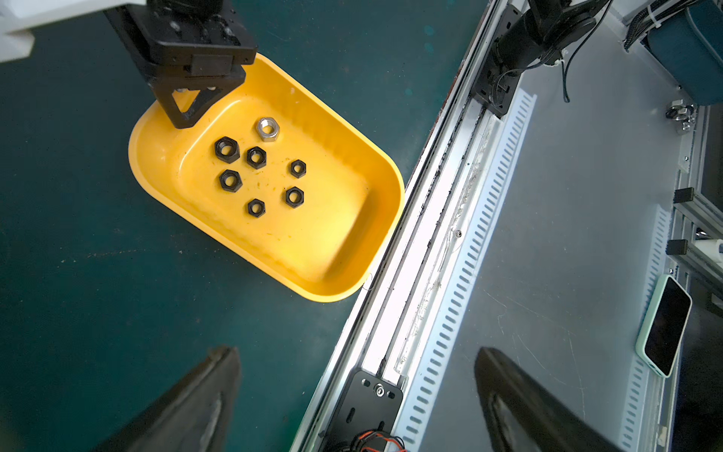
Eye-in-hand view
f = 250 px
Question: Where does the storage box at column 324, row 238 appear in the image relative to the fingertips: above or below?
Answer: In the image, the storage box at column 324, row 238 is above the fingertips.

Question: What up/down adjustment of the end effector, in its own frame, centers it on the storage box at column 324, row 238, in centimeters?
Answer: Move the gripper 7.1 centimeters down.

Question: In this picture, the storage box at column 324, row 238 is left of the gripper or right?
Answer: Left.

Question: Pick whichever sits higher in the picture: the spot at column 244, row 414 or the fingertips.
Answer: In the picture, the fingertips appear higher than the spot at column 244, row 414.

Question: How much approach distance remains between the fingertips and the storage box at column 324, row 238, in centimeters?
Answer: 20.2 centimeters or so.

